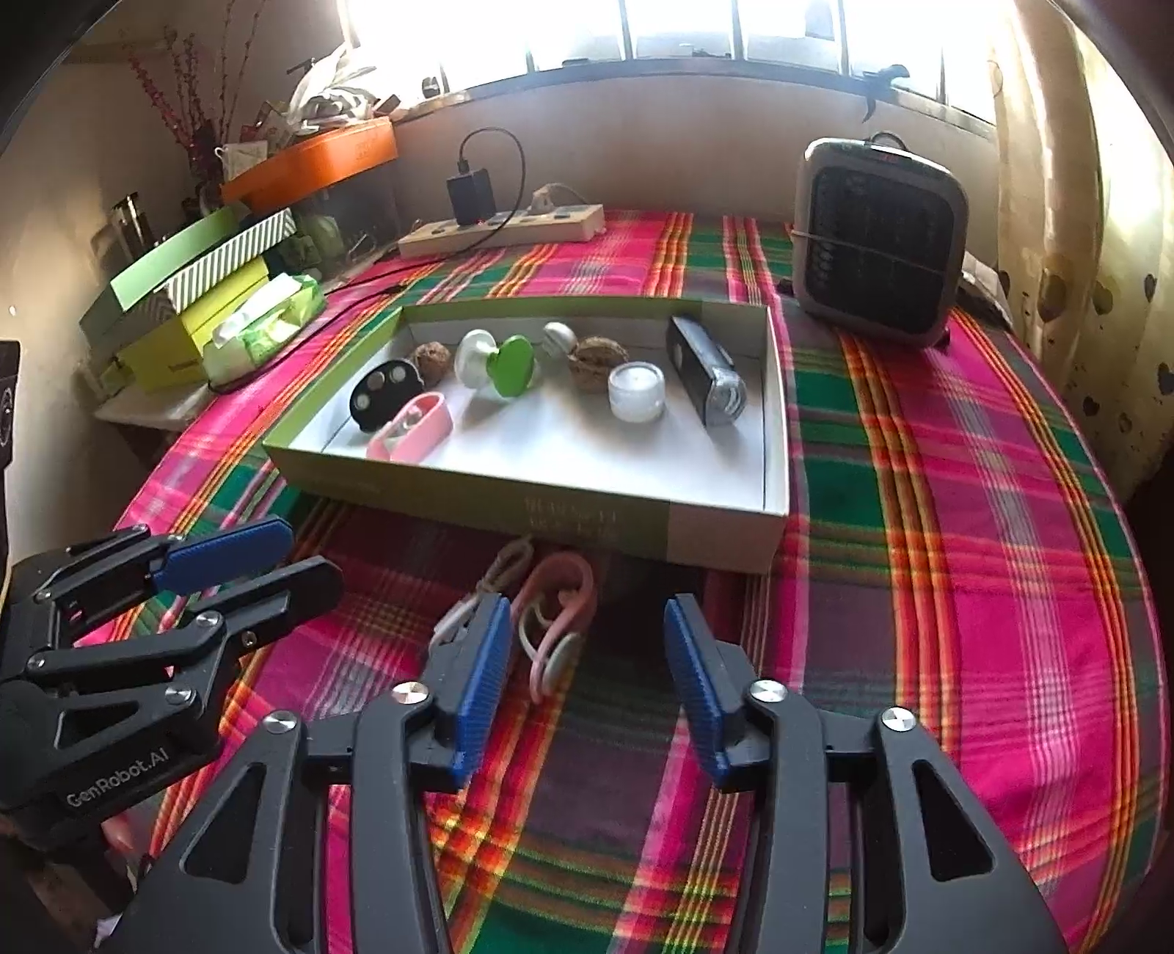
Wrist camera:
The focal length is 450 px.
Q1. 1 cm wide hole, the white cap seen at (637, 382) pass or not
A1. No

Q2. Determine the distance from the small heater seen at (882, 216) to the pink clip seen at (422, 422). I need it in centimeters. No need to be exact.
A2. 29

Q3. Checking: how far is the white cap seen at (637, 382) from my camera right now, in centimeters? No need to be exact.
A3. 21

